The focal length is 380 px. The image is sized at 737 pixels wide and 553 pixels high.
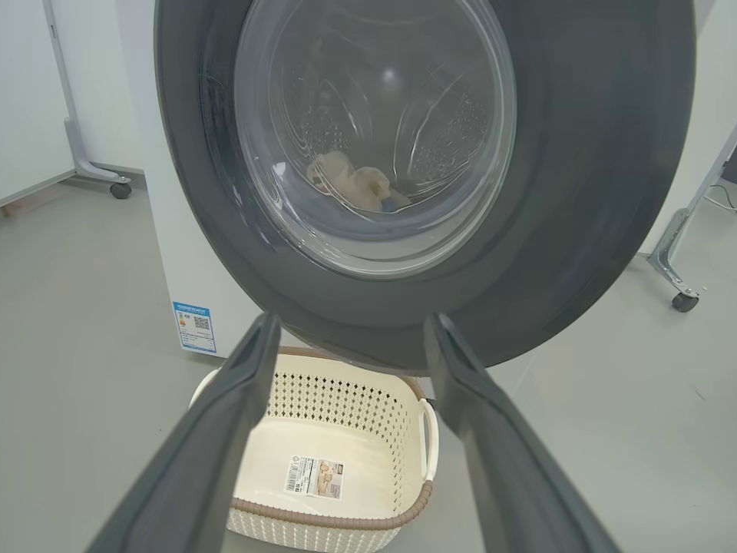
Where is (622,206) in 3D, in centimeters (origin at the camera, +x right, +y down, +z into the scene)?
(15.6, -4.3, 23.4)

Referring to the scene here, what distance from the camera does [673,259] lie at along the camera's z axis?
1.362 metres

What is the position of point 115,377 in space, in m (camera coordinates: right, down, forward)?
(-0.457, 0.184, 0.655)

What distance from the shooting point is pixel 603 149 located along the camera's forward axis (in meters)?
0.232

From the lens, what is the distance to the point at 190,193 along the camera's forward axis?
1.492 feet

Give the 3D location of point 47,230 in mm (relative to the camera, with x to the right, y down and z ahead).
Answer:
(-946, -136, 1037)

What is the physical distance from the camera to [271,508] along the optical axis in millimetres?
377

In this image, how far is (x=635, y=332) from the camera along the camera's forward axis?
3.183 ft

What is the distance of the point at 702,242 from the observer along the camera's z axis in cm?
153.9

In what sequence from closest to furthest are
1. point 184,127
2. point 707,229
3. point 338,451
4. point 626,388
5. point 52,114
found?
1. point 184,127
2. point 338,451
3. point 626,388
4. point 52,114
5. point 707,229

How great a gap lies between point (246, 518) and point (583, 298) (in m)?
0.386

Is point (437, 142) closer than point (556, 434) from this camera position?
Yes

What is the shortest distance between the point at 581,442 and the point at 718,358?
550mm

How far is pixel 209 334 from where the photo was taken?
0.650 metres

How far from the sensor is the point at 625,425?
718 millimetres

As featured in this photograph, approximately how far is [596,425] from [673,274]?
0.699m

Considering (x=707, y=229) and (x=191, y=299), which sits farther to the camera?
(x=707, y=229)

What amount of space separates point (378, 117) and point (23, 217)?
1.238m

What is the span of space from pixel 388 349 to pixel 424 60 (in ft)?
1.047

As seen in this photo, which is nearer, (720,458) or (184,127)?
(184,127)

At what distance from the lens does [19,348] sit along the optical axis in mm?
678

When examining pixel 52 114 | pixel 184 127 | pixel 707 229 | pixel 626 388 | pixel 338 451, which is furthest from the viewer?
pixel 707 229

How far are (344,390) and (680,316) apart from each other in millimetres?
1014
